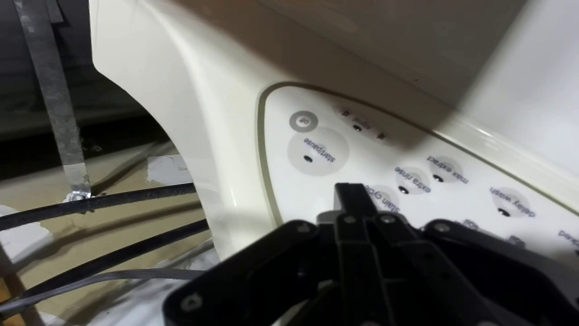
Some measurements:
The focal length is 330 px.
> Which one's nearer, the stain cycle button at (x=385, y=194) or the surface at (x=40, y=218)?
stain cycle button at (x=385, y=194)
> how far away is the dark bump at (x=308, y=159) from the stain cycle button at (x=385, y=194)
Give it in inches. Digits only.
1.9
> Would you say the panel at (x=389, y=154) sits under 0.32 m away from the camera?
yes
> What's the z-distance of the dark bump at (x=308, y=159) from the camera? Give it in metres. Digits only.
0.200
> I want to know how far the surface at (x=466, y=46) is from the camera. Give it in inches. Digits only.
8.4
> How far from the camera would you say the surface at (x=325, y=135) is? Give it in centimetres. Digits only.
20.9
